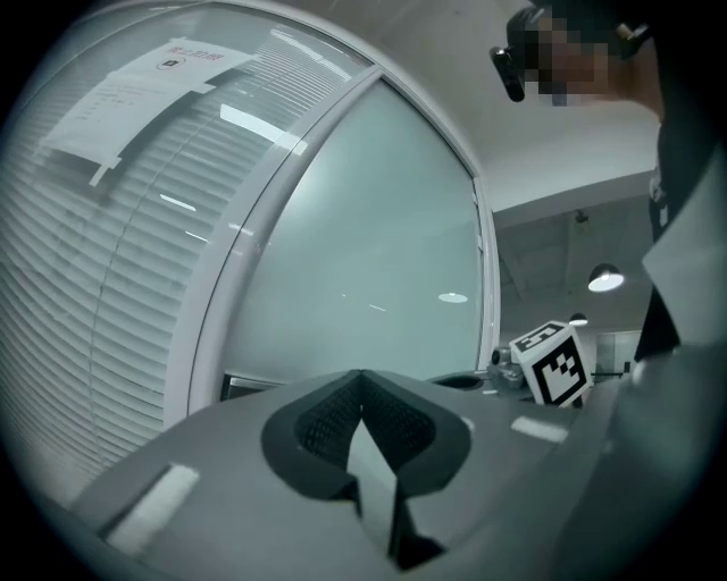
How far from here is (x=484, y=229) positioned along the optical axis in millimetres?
812

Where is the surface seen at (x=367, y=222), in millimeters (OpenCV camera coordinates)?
(10, -143, 358)

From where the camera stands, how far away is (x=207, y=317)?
155 millimetres

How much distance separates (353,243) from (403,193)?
0.257 m

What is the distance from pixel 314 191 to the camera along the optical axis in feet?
0.953

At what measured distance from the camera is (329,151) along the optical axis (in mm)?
318

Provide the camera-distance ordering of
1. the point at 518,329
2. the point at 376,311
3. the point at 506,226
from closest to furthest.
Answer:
the point at 376,311, the point at 506,226, the point at 518,329

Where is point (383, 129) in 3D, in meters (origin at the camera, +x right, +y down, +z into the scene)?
(0.067, -0.525, 0.443)

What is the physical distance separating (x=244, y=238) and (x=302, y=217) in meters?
0.115

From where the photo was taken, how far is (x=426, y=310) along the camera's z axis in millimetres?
448

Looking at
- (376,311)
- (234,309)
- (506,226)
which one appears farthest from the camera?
(506,226)

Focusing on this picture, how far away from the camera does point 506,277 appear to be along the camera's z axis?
3.522m

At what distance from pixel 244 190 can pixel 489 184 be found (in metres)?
1.567

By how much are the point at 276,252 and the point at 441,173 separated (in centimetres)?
77.2

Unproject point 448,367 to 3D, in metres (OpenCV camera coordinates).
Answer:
(0.278, 0.258, 0.499)

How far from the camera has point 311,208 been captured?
11.26 inches

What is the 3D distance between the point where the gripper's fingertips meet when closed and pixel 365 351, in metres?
0.224

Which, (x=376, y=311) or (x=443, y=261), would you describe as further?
(x=443, y=261)

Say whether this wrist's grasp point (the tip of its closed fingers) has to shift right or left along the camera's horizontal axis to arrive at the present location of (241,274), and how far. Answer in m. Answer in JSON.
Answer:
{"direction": "left", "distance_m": 0.160}

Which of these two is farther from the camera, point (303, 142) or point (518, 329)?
point (518, 329)

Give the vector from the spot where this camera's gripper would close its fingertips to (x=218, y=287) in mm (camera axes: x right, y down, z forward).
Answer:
(-177, -55, 56)

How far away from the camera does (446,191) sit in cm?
63.5

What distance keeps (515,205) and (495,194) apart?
193mm

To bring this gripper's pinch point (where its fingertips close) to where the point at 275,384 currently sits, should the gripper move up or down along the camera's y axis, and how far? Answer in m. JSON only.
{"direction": "down", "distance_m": 0.090}

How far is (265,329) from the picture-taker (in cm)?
22.6

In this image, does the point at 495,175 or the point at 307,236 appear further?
the point at 495,175

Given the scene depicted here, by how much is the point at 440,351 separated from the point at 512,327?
5628mm
